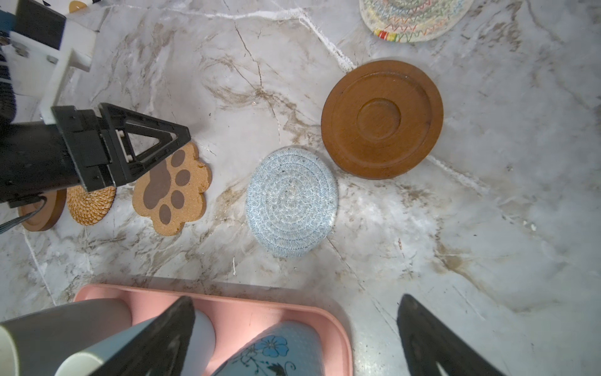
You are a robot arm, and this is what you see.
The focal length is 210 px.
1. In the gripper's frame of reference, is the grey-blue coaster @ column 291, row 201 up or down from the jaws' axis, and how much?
Down 26 mm
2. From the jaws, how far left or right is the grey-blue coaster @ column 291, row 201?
Left 2 mm
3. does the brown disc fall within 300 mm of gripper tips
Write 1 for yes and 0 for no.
1
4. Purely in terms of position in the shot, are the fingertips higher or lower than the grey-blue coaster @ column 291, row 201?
Lower
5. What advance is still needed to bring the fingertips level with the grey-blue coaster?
130 mm
